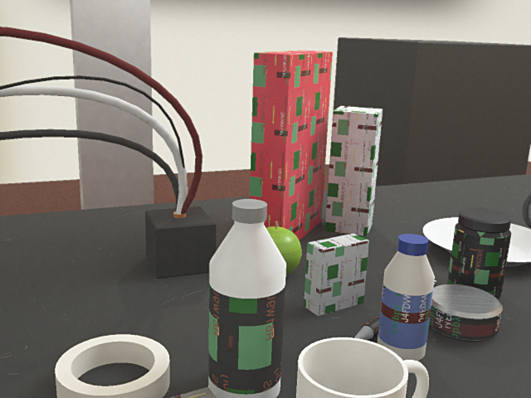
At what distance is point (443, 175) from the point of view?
222.9cm

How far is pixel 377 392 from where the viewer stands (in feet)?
1.590

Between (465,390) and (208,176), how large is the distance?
4.623 m

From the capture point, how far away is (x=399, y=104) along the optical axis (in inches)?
84.78

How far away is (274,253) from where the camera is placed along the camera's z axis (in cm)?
50.5

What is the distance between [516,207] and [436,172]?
105.7cm

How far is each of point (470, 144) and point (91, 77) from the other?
1.847 meters

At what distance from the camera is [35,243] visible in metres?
0.892

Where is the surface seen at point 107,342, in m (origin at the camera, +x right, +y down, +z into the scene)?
(-0.157, 0.142, 0.578)

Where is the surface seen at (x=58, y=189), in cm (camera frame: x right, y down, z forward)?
(-161.2, -7.4, 454.6)

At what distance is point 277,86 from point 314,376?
1.473 feet

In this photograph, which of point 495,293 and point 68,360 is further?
point 495,293

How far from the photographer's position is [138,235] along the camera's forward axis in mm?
939

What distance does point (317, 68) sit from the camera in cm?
90.4

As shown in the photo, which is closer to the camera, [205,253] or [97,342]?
[97,342]

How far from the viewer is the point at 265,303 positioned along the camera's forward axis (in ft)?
1.634

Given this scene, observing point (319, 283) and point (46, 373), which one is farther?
point (319, 283)
